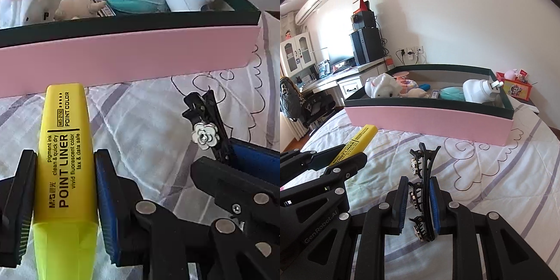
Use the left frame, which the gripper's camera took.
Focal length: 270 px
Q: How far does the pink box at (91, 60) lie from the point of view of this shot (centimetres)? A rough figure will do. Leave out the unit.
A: 18
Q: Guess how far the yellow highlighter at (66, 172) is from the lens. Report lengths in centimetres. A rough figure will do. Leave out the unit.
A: 11
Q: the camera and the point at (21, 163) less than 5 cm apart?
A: Nope.
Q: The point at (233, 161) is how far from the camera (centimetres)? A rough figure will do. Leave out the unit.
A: 15
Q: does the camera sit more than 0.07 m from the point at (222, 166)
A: Yep.
